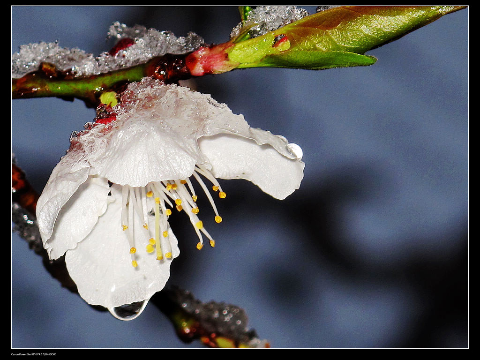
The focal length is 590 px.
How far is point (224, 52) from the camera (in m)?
0.056
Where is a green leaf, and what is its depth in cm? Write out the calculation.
Location: (333, 37)
Edges: (230, 60), (462, 8)
Size in the image = √((462 − 230)² + (60 − 8)²) = 238 px
Real size ≈ 2.2 cm
Distance from the camera = focal length × real size / size in the image = 590 × 2.2 / 238 = 5.5 cm
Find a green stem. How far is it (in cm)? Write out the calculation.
Location: (96, 82)
Edges: (11, 91), (187, 68)
Size in the image = √((187 − 11)² + (91 − 68)²) = 177 px
Real size ≈ 1.8 cm
Distance from the camera = focal length × real size / size in the image = 590 × 1.8 / 177 = 6.0 cm
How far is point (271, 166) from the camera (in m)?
0.063
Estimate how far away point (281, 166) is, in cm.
6.2
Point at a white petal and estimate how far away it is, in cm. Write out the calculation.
Location: (158, 133)
Edges: (88, 157), (228, 108)
Size in the image = √((228 − 88)² + (157 − 108)²) = 148 px
Real size ≈ 1.4 cm
Distance from the camera = focal length × real size / size in the image = 590 × 1.4 / 148 = 5.6 cm
